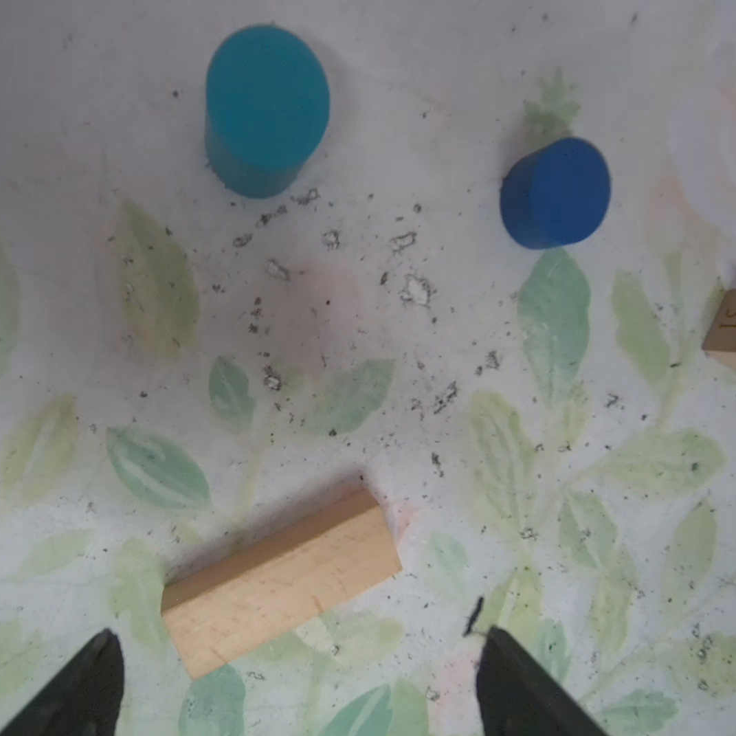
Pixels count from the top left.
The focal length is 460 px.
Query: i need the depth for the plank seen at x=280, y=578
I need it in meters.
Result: approximately 0.147 meters
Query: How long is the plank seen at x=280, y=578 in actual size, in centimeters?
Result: approximately 7.5 centimeters
